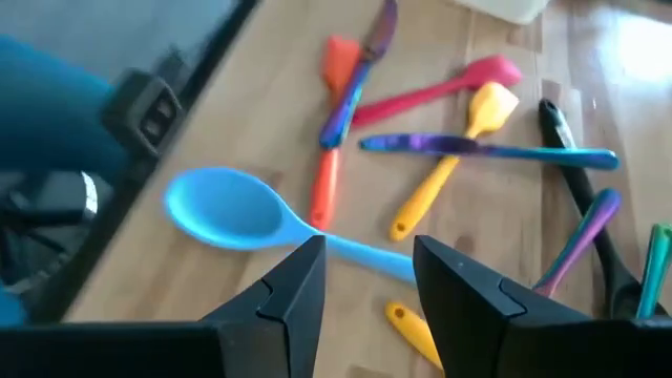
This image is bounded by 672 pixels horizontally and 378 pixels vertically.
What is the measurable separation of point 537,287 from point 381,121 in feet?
0.609

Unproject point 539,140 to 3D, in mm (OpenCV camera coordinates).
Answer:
(192, -47, 329)

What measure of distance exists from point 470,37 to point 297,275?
15.56 inches

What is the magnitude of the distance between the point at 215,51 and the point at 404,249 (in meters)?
0.256

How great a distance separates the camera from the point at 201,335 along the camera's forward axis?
0.033 metres

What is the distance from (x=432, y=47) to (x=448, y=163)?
0.491ft

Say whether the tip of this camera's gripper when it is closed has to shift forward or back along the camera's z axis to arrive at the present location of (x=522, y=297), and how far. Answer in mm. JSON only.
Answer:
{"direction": "back", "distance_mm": 44}

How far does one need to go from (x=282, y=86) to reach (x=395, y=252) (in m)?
0.183

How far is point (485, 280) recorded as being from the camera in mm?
72

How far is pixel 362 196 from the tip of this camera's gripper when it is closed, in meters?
0.170

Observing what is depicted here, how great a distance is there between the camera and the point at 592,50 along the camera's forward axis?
0.399m

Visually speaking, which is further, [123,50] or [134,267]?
[123,50]

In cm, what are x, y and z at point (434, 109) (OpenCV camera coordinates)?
(8.9, -7.7, 32.9)

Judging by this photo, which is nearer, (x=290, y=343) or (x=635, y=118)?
(x=290, y=343)

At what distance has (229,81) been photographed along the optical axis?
0.313 metres

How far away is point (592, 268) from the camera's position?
276 mm

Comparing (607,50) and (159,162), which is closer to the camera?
(159,162)

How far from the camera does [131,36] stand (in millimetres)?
1275

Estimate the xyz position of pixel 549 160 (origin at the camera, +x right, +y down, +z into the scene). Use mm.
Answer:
(184, -25, 299)

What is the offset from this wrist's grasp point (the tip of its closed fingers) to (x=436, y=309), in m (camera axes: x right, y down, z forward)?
(0.014, 0.012, -0.023)

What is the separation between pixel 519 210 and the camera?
0.291 metres

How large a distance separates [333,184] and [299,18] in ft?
0.664

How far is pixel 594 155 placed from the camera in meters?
0.296

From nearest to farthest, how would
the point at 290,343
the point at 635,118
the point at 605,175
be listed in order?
the point at 290,343
the point at 605,175
the point at 635,118

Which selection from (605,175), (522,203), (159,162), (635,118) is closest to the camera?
(159,162)

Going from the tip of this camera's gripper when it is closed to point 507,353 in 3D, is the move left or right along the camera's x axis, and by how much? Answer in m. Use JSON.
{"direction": "right", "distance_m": 0.018}

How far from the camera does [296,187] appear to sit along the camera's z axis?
0.275 meters
